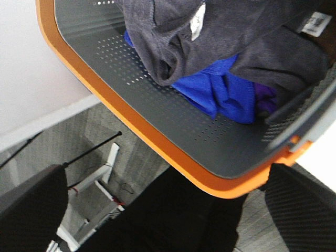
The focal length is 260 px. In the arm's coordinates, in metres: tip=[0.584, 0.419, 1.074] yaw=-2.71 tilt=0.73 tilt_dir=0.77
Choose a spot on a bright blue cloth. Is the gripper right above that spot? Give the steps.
Bright blue cloth: pixel (220, 89)
Spot straight below the gripper: (325, 37)
Gap right in the image ≈ -0.107 m
Gap up in the image ≈ -0.095 m
Image right, in the arm's axes = (cos(yaw), sin(yaw)) = (cos(-2.71), sin(-2.71)) = (-0.908, -0.418)
Image up, in the arm's axes = (-sin(yaw), cos(yaw)) = (0.418, -0.908)
Move = gap right × image right + gap up × image up = -0.107 × (-0.908, -0.418) + (-0.095) × (0.418, -0.908) = (0.057, 0.131) m
Target = tip + move = (0.584, 0.419) + (0.057, 0.131) = (0.641, 0.550) m
Distance to move = √(0.057² + 0.131²) = 0.143 m
Lined up (within 0.02 m)? 0.143 ≥ 0.02, so no
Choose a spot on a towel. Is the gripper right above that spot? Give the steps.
Towel: pixel (231, 31)
Spot straight below the gripper: (325, 37)
Gap right in the image ≈ -0.088 m
Gap up in the image ≈ 0.005 m
Image right, in the arm's axes = (cos(yaw), sin(yaw)) = (cos(-2.71), sin(-2.71)) = (-0.908, -0.418)
Image up, in the arm's axes = (-sin(yaw), cos(yaw)) = (0.418, -0.908)
Move = gap right × image right + gap up × image up = -0.088 × (-0.908, -0.418) + 0.005 × (0.418, -0.908) = (0.082, 0.032) m
Target = tip + move = (0.584, 0.419) + (0.082, 0.032) = (0.666, 0.451) m
Distance to move = √(0.082² + 0.032²) = 0.088 m
Lined up (within 0.02 m)? 0.088 ≥ 0.02, so no
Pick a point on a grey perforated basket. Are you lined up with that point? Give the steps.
Grey perforated basket: pixel (157, 142)
Spot straight below the gripper: (325, 37)
Gap right in the image ≈ -0.121 m
Gap up in the image ≈ -0.127 m
Image right, in the arm's axes = (cos(yaw), sin(yaw)) = (cos(-2.71), sin(-2.71)) = (-0.908, -0.418)
Image up, in the arm's axes = (-sin(yaw), cos(yaw)) = (0.418, -0.908)
Move = gap right × image right + gap up × image up = -0.121 × (-0.908, -0.418) + (-0.127) × (0.418, -0.908) = (0.057, 0.166) m
Target = tip + move = (0.584, 0.419) + (0.057, 0.166) = (0.641, 0.585) m
Distance to move = √(0.057² + 0.166²) = 0.176 m
Lined up (within 0.02 m)? 0.176 ≥ 0.02, so no
